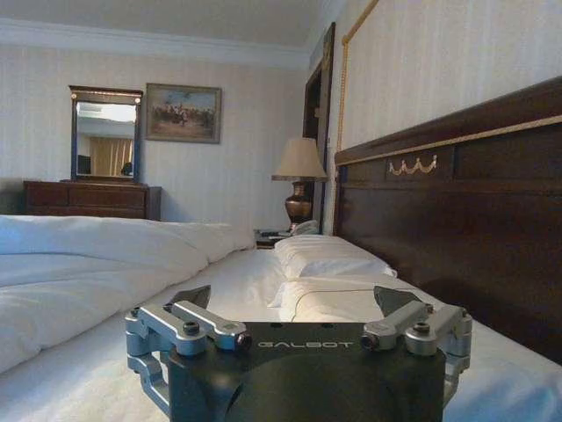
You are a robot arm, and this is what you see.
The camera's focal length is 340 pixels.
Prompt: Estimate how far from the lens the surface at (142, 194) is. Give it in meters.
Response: Approximately 3.263m

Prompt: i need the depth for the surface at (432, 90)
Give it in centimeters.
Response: Approximately 118.1cm

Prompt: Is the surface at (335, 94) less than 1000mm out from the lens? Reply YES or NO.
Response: NO

